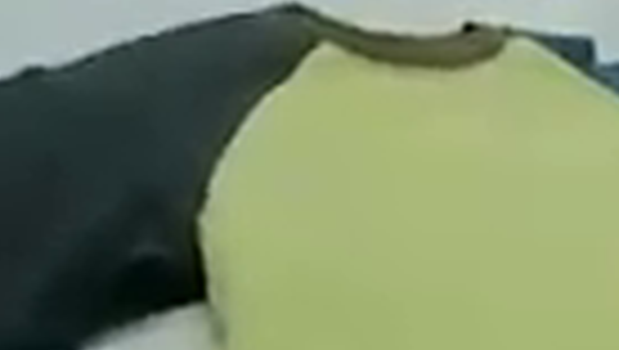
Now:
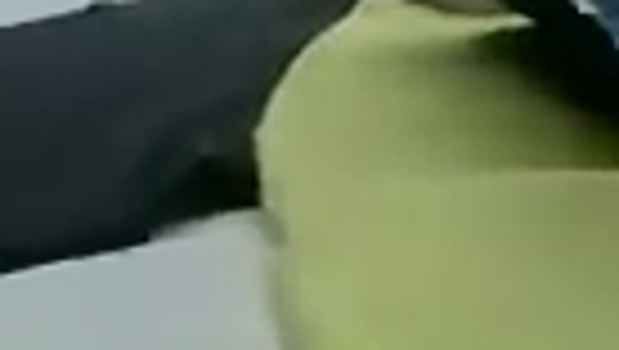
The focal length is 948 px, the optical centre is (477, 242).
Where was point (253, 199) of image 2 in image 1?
[199, 294]
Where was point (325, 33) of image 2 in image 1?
[270, 95]
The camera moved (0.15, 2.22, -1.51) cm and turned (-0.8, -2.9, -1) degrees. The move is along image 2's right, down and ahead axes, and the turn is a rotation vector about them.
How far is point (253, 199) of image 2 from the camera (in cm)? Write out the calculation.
In image 1: (199, 294)
Lens distortion: too large to triangulate
Estimated depth ≈ 28.4 cm
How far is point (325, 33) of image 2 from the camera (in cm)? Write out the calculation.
In image 1: (270, 95)
Lens distortion: small
With the camera's turn undone = (270, 95) rotated by (0.8, 2.9, 1) degrees = (322, 80)
Parallax in y = 80 - 33 = 47 px
Pixels from centre = 80 - 242 = -162 px
Depth = (focal length × move down - pixels from centre × move ahead) / parallax = (948 × 2.22 - (-162) × (-1.51)) / 47 = (2104.56 - 244.62) / 47 = 1859.94 / 47 = 39.6 cm
